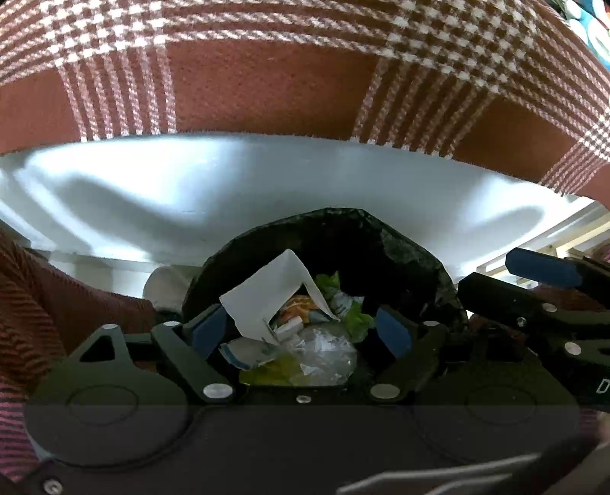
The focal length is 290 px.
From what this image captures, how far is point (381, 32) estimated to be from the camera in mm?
118

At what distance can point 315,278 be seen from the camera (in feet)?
1.268

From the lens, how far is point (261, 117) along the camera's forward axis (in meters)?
0.176

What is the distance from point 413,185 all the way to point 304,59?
0.771 ft

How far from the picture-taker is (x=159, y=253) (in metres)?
0.519

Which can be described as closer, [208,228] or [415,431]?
[415,431]

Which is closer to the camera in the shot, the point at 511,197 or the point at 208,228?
the point at 511,197

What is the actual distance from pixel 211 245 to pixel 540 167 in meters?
0.492

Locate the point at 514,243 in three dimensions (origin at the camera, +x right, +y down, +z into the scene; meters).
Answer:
(0.442, 0.007, 0.478)

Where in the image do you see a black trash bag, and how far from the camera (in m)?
(381, 244), 0.296 m

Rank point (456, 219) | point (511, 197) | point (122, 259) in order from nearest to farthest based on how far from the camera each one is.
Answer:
point (511, 197) → point (456, 219) → point (122, 259)

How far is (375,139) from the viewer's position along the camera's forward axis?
193mm

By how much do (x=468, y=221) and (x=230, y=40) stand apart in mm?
419

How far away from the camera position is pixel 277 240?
29.5 centimetres

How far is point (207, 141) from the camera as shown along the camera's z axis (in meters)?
0.269

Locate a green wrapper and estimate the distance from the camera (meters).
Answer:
(358, 320), 0.373 meters

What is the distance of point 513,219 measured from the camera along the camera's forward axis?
0.388m

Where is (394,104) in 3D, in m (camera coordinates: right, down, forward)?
(0.059, -0.088, 0.163)

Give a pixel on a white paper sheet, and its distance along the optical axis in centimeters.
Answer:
(267,297), 35.9 centimeters

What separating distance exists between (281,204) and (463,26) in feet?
0.993
